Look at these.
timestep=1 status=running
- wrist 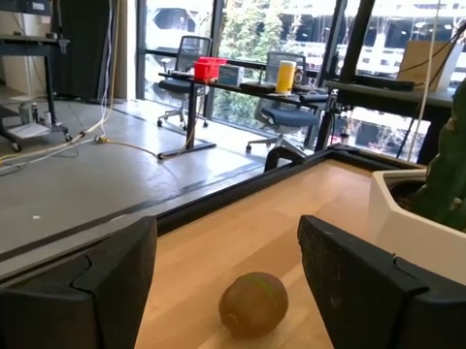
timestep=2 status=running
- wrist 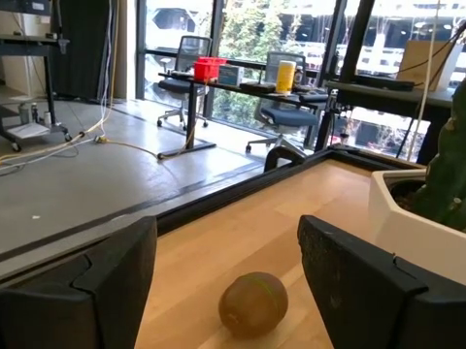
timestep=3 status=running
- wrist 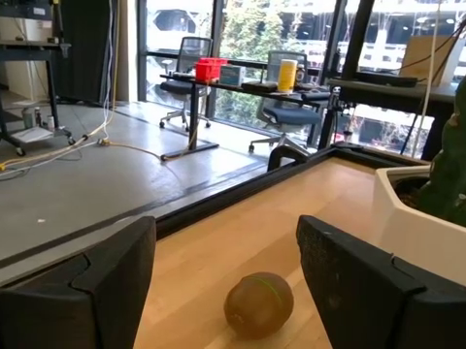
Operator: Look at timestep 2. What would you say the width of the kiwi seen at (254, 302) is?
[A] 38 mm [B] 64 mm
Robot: [B]
